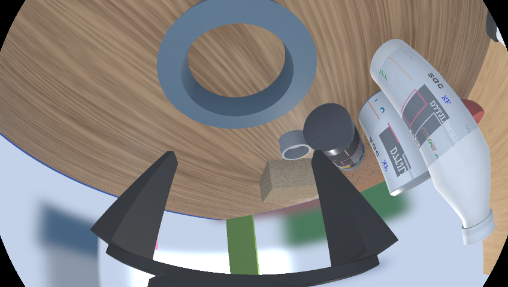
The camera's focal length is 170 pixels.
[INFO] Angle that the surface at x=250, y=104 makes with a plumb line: 0 deg
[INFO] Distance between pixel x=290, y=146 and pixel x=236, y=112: 8.4cm
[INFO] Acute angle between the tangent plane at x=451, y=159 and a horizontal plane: 90 deg
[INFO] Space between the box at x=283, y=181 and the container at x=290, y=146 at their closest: 3.7cm
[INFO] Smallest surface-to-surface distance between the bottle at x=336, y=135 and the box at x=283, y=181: 2.6cm
